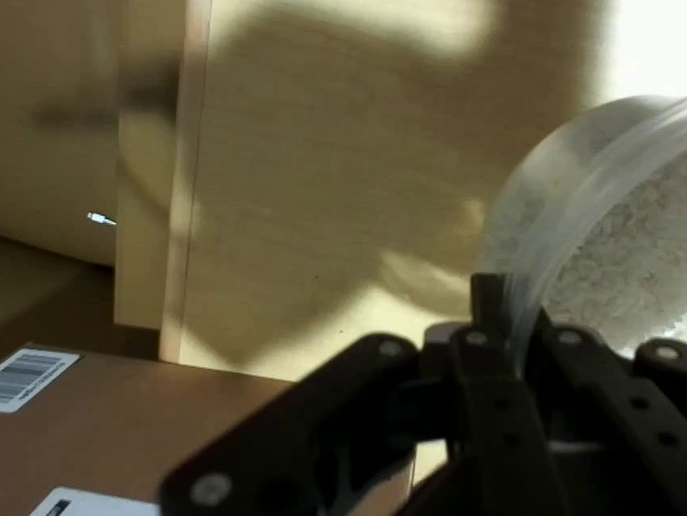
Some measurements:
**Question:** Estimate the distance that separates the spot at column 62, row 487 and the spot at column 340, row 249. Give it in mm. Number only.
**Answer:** 218

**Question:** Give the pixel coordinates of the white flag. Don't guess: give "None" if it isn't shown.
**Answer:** None

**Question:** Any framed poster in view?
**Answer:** No.

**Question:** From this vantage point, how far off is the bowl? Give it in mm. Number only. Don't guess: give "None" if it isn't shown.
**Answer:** 135

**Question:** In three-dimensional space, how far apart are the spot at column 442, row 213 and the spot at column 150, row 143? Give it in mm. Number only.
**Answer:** 269

